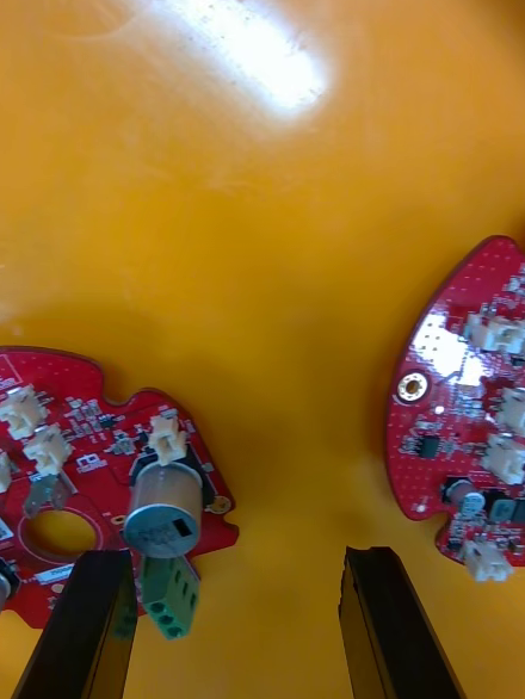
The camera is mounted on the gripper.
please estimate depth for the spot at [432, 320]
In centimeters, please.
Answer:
around 9.5 centimeters
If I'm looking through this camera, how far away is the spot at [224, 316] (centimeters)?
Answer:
around 11.0 centimeters
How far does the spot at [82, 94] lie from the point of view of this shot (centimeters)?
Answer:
around 9.5 centimeters
